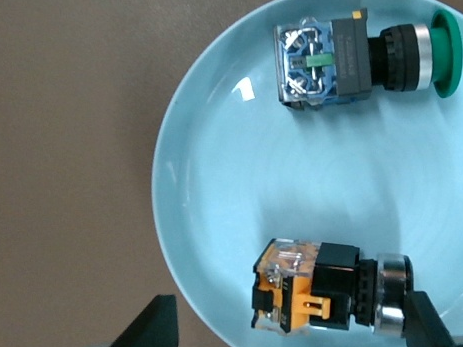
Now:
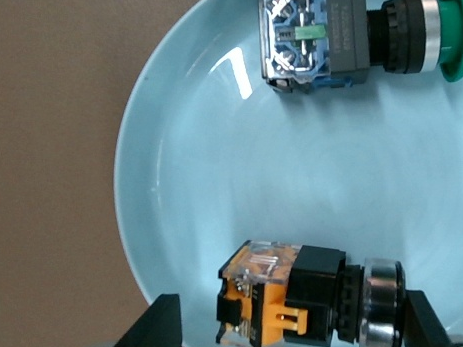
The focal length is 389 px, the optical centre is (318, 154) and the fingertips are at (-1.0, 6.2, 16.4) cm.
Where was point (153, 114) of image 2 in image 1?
[183, 132]
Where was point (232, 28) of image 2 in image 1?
[248, 55]
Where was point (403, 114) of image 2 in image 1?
[402, 126]
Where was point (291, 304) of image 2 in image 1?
[316, 293]
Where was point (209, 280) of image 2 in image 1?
[234, 274]
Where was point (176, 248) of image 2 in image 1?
[205, 247]
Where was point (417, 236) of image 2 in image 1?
[417, 232]
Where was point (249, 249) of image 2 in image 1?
[275, 246]
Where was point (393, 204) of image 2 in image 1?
[395, 205]
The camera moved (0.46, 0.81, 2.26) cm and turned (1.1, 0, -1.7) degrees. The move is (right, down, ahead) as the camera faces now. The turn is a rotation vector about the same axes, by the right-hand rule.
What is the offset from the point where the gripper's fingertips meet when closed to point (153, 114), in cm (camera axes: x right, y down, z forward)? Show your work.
In image 1: (183, 132)
Lens distortion: small
Without the rotation = (183, 132) rotated by (-1.1, 0, 1.7) degrees = (184, 135)
Disparity in x = 184 − 153 = 31 px
Pixels from centre = 184 − 318 = -134 px
Depth = (focal length × move right − pixels from centre × move ahead) / disparity = (389 × 0.46 − (-134) × 2.26) / 31 = (178.94 − (-302.84)) / 31 = 481.78 / 31 = 15.5 cm
Right of the camera = (x − centre x) × depth / focal length = (153 − 318) × 15.5 / 389 = -6.6 cm
Down from the camera = (y − centre y) × depth / focal length = (114 − 154) × 15.5 / 389 = -1.6 cm
From the fingertips = (right, down, depth) − fingertips = (-6.6, -1.6, 15.5) − (-1.0, 6.2, 16.4) = (-5.6, -7.8, -0.9) cm
If I closed now, would that point be between the fingertips? no
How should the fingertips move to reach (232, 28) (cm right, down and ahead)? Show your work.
In image 1: (248, 55)
Lens distortion: small
Without the rotation = (248, 55) rotated by (-1.1, 0, 1.7) degrees = (251, 61)
Disparity in y = 61 − 28 = 33 px
Pixels from centre = 61 − 154 = -93 px
Depth = (focal length × move down − pixels from centre × move ahead) / disparity = (389 × 0.81 − (-93) × 2.26) / 33 = (315.09 − (-210.18)) / 33 = 525.27 / 33 = 15.9 cm
Right of the camera = (x − centre x) × depth / focal length = (232 − 318) × 15.9 / 389 = -3.5 cm
Down from the camera = (y − centre y) × depth / focal length = (28 − 154) × 15.9 / 389 = -5.2 cm
From the fingertips = (right, down, depth) − fingertips = (-3.5, -5.2, 15.9) − (-1.0, 6.2, 16.4) = (-2.5, -11.4, -0.5) cm
If I closed now, would that point be between the fingertips? no
